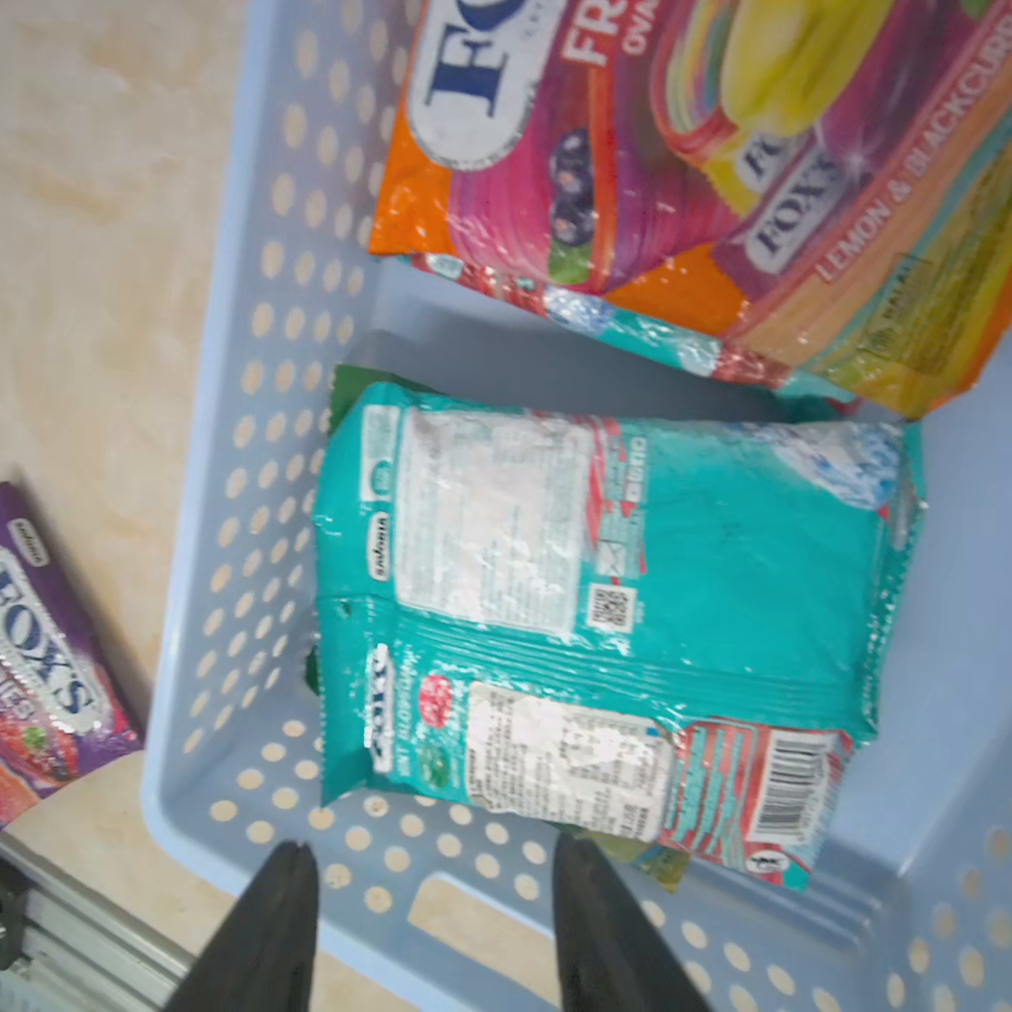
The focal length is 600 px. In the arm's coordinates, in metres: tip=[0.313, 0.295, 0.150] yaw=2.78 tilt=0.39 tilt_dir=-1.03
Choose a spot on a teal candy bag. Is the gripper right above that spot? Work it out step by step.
Teal candy bag: at (614, 580)
Spot straight below the gripper: (528, 635)
Offset right in the image ≈ 0.021 m
Offset up in the image ≈ 0.018 m
Image right, in the arm's axes = (cos(yaw), sin(yaw)) = (cos(2.78), sin(2.78)) = (-0.935, 0.354)
Image up, in the arm's axes = (-sin(yaw), cos(yaw)) = (-0.354, -0.935)
Move = offset right * image right + offset up * image up = 0.021 * (-0.935, 0.354) + 0.018 * (-0.354, -0.935) = (-0.026, -0.009) m
Target = tip + move = (0.313, 0.295) + (-0.026, -0.009) = (0.287, 0.286) m
Length of the move = sqrt((-0.026)^2 + (-0.009)^2) = 0.028 m
Lined up (within 0.02 m)? 0.028 >= 0.02, so no
